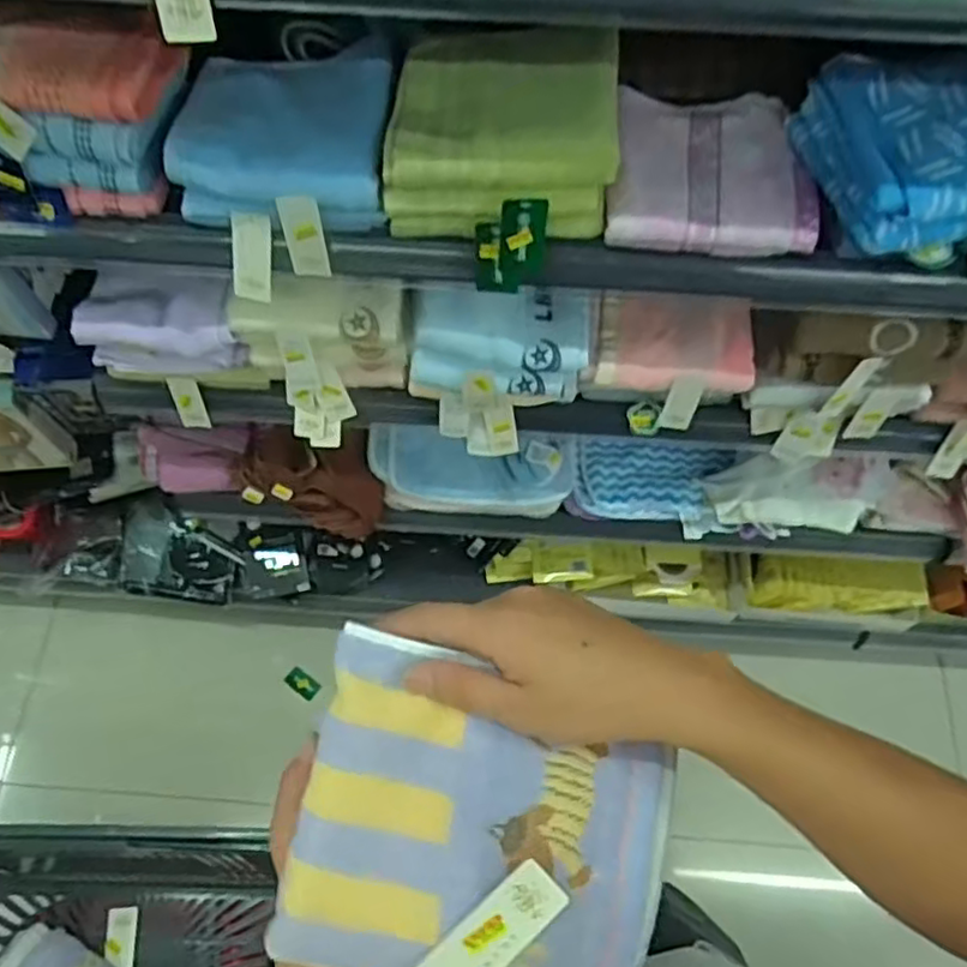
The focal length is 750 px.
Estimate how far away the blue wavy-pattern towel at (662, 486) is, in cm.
118.2
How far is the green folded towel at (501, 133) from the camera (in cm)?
64.9
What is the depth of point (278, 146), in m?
0.64
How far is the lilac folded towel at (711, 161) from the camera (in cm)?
70.1
